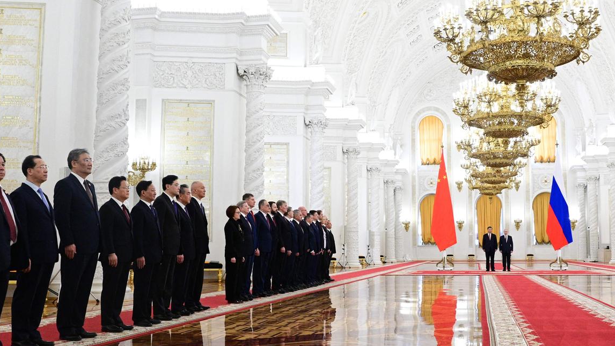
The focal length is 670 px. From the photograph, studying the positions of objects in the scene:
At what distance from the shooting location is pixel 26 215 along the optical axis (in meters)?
4.68

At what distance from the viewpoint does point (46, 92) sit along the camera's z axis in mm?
7900

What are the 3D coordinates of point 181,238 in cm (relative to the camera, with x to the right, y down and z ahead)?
(-127, 67, 680)

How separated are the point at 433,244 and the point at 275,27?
23785mm

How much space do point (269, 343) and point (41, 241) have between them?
1.77 metres

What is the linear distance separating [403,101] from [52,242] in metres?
29.9

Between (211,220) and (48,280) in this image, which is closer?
(48,280)

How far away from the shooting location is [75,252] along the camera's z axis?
5077 mm

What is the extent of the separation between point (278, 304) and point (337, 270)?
12.8 metres

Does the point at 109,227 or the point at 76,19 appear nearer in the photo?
the point at 109,227

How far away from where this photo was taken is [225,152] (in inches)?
478

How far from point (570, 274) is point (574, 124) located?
59.1ft

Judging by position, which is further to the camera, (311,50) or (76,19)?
(311,50)

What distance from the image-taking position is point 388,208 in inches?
1228

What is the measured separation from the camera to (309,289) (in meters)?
11.1

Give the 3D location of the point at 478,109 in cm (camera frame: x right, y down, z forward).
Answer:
(386, -144, 1510)

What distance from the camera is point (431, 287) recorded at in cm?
1175

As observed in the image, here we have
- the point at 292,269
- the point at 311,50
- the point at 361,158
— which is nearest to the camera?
the point at 292,269

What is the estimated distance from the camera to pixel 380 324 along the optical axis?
6.11 m

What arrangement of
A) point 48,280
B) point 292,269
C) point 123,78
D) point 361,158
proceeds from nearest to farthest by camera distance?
point 48,280 < point 123,78 < point 292,269 < point 361,158

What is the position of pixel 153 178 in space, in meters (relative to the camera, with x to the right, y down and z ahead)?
(-2.78, 0.11, 12.17)

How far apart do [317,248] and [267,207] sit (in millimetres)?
2846

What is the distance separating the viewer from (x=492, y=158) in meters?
19.4
